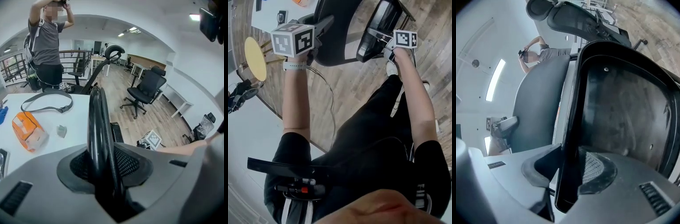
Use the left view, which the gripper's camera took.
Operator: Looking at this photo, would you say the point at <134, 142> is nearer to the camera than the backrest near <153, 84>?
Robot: yes
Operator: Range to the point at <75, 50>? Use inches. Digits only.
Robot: 56.5
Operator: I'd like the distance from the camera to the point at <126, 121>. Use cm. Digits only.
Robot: 136.5
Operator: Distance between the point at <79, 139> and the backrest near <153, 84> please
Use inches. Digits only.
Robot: 68.7
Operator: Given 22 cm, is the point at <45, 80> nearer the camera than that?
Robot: no
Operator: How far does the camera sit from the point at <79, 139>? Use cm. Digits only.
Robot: 21.6
